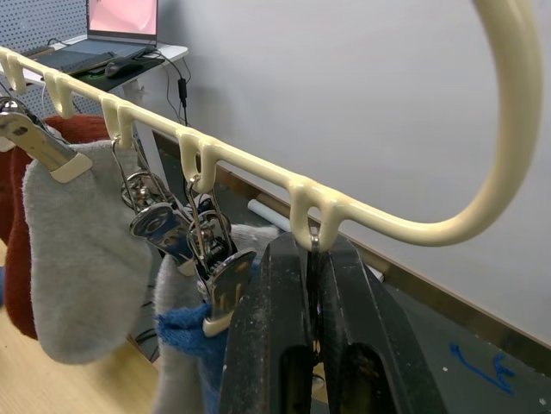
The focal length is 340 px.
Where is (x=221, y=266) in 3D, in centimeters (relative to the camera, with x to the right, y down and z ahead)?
(-1.9, 2.1, 11.3)

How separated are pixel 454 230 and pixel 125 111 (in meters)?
0.11

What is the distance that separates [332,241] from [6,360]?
37.9 centimetres

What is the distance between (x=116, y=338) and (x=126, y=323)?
15 mm

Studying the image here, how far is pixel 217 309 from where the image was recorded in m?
0.12

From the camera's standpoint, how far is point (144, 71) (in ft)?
3.19

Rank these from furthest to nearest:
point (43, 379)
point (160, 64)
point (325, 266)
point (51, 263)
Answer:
point (160, 64) → point (43, 379) → point (51, 263) → point (325, 266)

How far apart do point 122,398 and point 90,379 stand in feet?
0.12

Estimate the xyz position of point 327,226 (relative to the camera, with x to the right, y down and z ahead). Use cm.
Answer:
(1.2, 0.5, 7.8)

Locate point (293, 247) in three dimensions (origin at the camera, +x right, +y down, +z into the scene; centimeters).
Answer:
(0.4, 1.0, 8.3)

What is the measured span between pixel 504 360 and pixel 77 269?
3.930ft

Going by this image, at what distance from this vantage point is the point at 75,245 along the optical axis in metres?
0.20

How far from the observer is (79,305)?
9.01 inches

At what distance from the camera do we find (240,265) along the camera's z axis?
11.5 centimetres

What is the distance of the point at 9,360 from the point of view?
1.020 feet

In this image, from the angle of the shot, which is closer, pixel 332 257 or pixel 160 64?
pixel 332 257

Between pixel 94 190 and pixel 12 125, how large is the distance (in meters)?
0.05

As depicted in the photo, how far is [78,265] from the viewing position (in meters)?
0.21

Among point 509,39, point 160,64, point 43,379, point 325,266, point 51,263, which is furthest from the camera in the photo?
point 160,64

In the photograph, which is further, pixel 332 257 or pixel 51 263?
pixel 51 263

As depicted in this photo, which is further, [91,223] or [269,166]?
[91,223]

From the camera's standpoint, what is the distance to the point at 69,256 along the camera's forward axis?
202 millimetres

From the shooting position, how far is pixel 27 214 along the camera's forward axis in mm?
175
